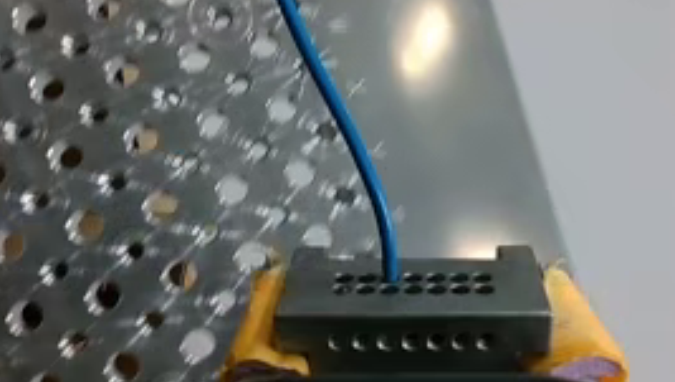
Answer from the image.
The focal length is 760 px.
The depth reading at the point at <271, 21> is 0.225 m.
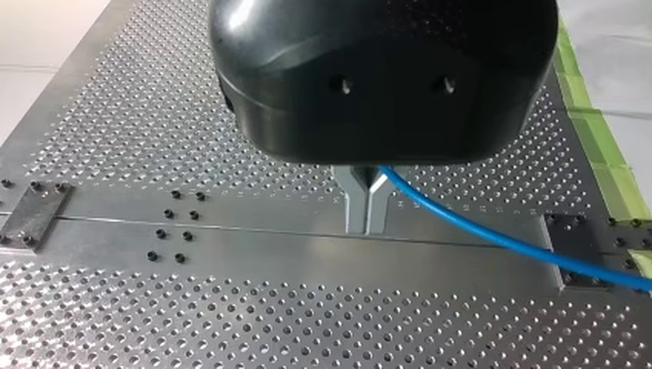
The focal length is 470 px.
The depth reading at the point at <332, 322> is 0.471 m.
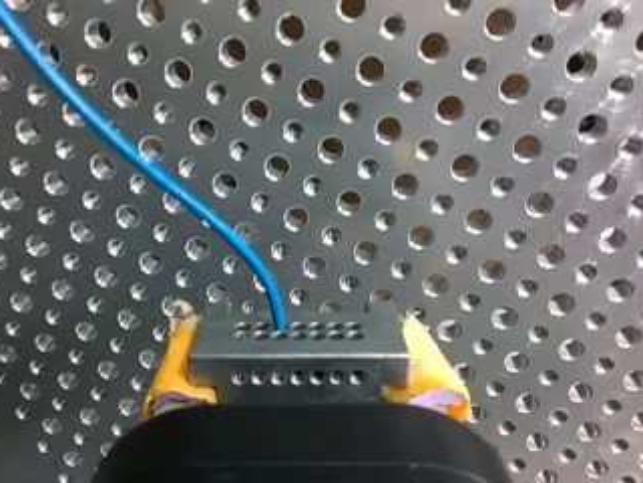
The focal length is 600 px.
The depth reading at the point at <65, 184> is 0.223 m.
